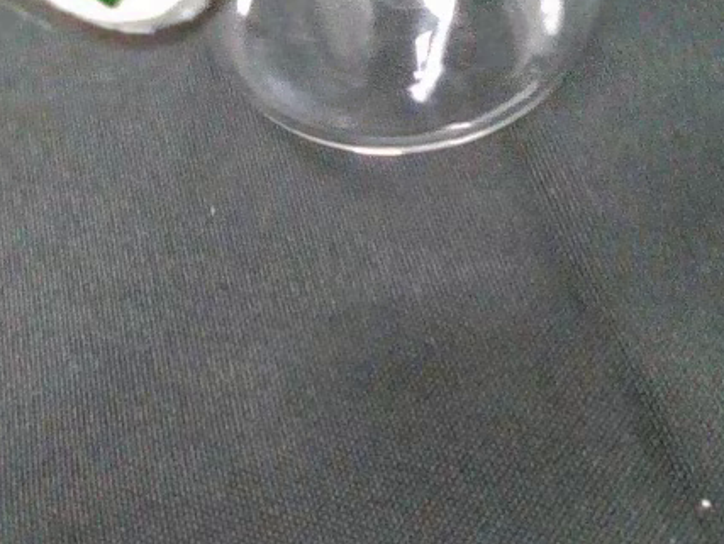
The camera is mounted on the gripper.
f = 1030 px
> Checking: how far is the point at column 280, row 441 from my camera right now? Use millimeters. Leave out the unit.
161
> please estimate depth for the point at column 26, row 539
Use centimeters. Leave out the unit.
15.4
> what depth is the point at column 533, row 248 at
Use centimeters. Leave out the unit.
17.5
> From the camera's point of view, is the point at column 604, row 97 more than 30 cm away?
no
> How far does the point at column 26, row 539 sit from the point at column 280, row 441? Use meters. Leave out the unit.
0.041
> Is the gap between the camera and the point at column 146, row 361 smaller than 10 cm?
no
